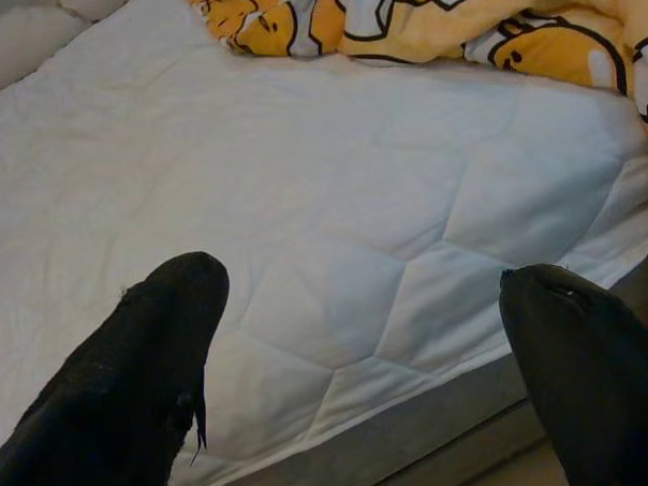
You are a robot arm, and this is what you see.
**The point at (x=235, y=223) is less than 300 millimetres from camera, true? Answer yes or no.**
No

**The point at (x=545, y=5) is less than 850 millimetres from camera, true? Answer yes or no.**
Yes

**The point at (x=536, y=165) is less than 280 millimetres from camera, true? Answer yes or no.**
No

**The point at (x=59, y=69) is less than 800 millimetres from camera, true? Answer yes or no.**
No

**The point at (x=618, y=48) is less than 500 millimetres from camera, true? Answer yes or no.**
Yes

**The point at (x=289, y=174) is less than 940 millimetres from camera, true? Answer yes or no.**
Yes

